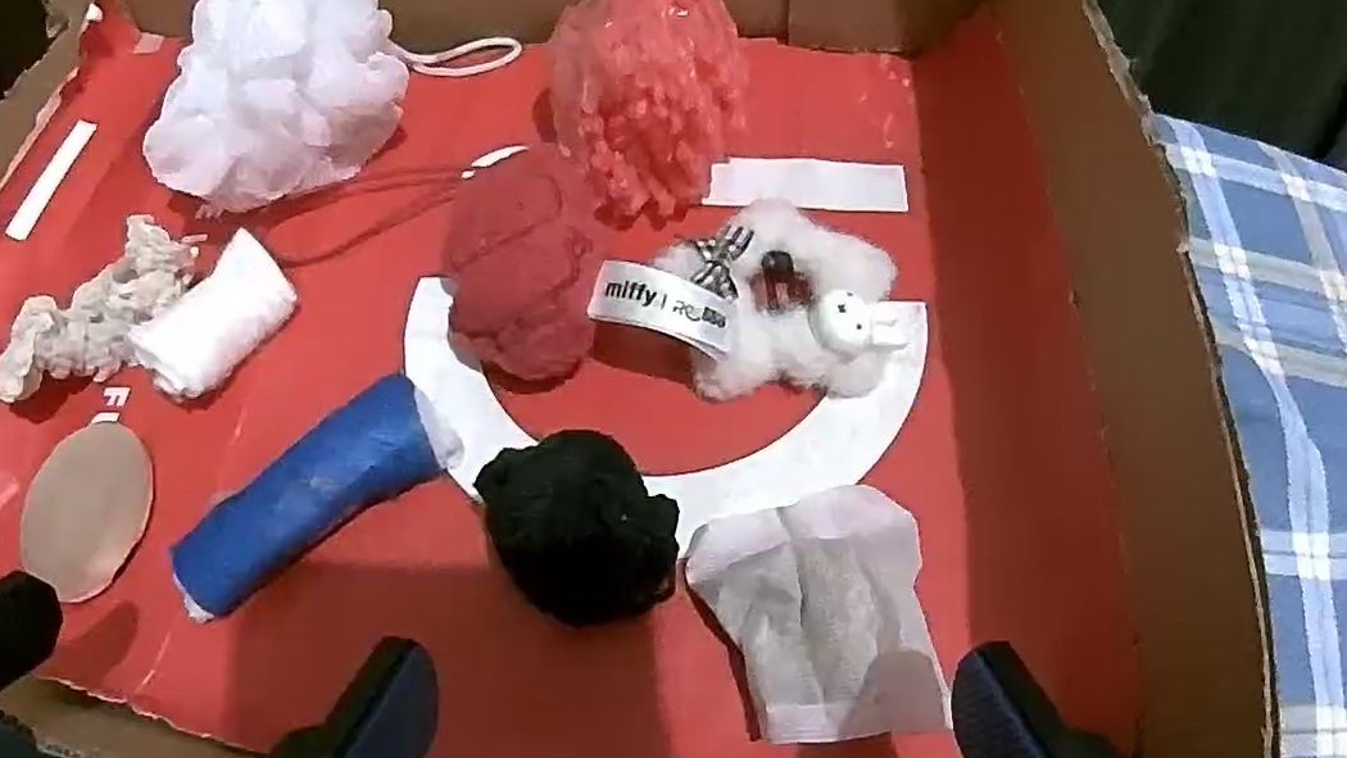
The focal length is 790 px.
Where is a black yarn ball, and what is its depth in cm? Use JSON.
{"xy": [576, 529], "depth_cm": 14.4}
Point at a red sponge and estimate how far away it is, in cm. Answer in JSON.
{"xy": [518, 278], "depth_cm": 17.3}
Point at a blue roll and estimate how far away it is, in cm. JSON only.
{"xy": [313, 496], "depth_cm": 16.2}
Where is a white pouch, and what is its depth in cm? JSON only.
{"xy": [820, 625], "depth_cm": 14.4}
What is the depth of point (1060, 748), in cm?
8.1
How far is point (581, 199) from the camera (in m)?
0.187
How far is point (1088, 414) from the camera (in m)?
0.149
